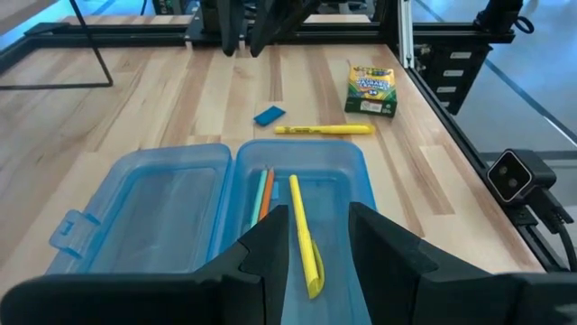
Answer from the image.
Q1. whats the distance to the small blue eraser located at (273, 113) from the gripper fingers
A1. About 13.5 inches

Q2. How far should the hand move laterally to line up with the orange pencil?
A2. 1.3 inches left

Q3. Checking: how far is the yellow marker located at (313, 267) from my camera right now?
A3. About 10.0 inches

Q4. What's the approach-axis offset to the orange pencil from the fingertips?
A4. About 8.8 inches

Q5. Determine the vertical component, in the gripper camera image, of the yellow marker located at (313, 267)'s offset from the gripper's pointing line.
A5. 4.5 inches down

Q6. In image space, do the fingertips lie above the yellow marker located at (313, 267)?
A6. Yes

